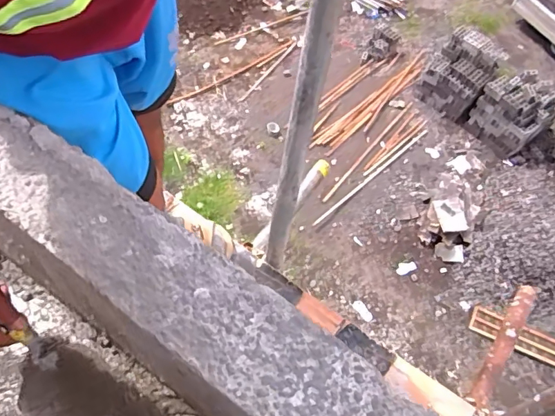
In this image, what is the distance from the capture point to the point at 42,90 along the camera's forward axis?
1.680 ft

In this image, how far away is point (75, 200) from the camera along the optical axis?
45.4 cm

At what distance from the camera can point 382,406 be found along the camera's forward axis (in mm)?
364

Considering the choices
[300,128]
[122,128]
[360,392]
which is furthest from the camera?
[300,128]

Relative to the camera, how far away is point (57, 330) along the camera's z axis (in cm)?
67.8

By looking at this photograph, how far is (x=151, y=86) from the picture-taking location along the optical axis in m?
0.73

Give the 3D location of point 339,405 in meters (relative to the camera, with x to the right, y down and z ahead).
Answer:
(0.050, 0.159, 0.366)

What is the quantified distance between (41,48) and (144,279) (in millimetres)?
251

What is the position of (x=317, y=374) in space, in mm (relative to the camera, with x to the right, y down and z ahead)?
(33, 136, 375)

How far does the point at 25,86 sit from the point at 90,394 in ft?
1.30

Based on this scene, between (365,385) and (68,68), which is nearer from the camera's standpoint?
(365,385)

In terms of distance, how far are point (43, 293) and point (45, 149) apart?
31.5 cm

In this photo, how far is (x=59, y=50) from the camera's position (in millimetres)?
469

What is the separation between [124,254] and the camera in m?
0.43

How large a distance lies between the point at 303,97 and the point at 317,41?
4.14 inches

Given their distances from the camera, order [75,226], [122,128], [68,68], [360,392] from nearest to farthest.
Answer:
1. [360,392]
2. [75,226]
3. [68,68]
4. [122,128]

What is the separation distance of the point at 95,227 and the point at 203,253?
106mm

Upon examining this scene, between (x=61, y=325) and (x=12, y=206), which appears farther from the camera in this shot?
(x=61, y=325)

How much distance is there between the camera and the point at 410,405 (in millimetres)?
367

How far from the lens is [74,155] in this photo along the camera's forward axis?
18.70 inches

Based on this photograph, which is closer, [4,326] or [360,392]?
[360,392]

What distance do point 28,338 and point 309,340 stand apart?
39.6cm

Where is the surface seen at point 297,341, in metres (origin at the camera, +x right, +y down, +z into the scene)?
(0.017, 0.113, 0.388)
